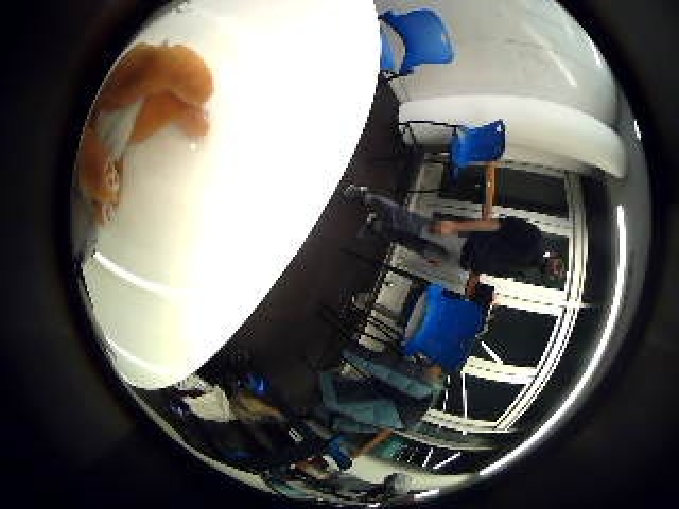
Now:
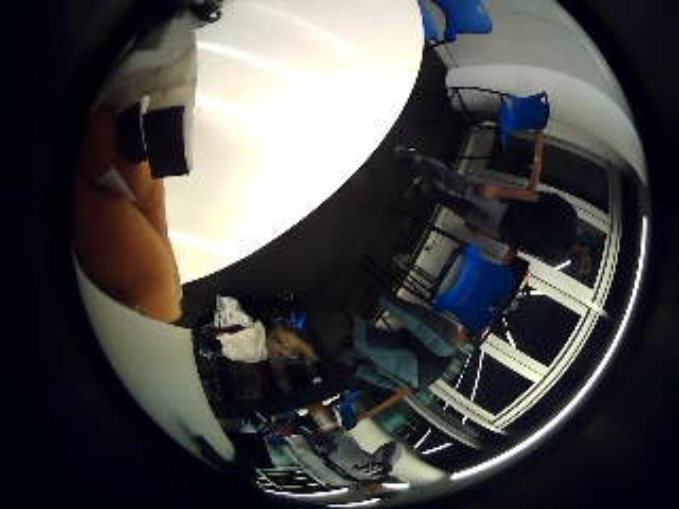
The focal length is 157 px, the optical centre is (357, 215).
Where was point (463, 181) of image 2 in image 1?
[417, 219]
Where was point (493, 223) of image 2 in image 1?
[452, 257]
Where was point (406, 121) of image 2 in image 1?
[355, 163]
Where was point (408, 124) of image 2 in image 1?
[357, 163]
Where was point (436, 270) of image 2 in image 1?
[398, 303]
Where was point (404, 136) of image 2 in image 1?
[353, 179]
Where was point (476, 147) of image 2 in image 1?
[426, 181]
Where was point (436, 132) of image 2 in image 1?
[386, 168]
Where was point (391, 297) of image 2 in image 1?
[356, 349]
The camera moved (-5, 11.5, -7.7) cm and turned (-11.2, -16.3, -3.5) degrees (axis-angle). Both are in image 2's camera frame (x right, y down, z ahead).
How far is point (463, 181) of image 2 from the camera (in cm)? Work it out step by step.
In image 1: (417, 219)
Lens distortion: too large to triangulate
Estimated depth ≈ 95.8 cm
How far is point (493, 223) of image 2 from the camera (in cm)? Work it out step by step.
In image 1: (452, 257)
Lens distortion: too large to triangulate
Estimated depth ≈ 85.6 cm
